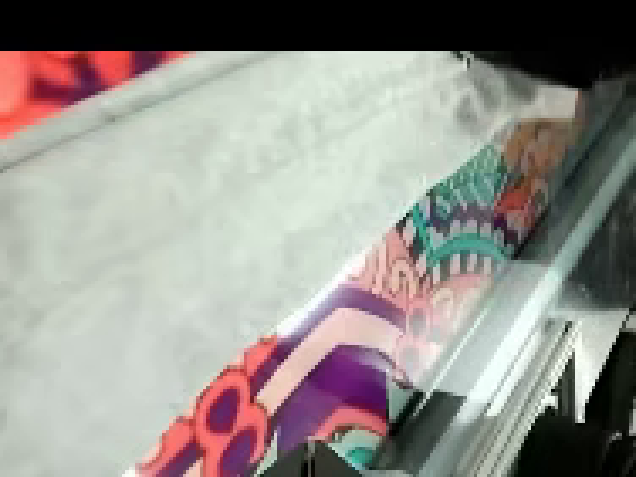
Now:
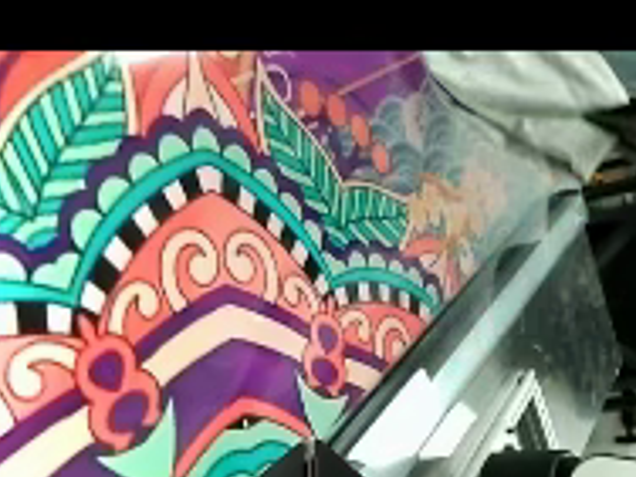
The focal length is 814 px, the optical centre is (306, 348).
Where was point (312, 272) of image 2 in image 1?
[416, 252]
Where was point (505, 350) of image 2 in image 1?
[557, 296]
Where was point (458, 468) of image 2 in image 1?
[503, 435]
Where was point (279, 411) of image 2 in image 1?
[367, 412]
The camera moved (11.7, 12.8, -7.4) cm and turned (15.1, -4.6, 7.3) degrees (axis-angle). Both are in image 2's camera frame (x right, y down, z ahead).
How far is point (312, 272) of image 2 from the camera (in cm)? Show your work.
Same point in image 1: (416, 252)
Lens distortion: small
With the camera's turn undone = (416, 252) rotated by (-15.1, 4.6, -7.3) degrees = (484, 450)
Parallax in y = 450 − 272 = 178 px
Pixels from centre = 450 − 348 = 102 px
Depth = (focal length × move down − pixels from centre × move ahead) / parallax = (814 × 12.8 − 102 × (-7.4)) / 178 = (10419.2 − (-754.8)) / 178 = 11174 / 178 = 62.8 cm
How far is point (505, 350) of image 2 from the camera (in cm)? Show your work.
Same point in image 1: (557, 296)
Lens distortion: small
With the camera's turn undone = (557, 296) rotated by (-15.1, 4.6, -7.3) degrees = (639, 476)
Parallax in x = 639 − 505 = 134 px
Pixels from centre = 639 − 306 = 333 px
Depth = (focal length × move right − pixels from centre × move ahead) / parallax = (814 × 11.7 − 333 × (-7.4)) / 134 = (9523.8 − (-2464.2)) / 134 = 11988 / 134 = 89.5 cm
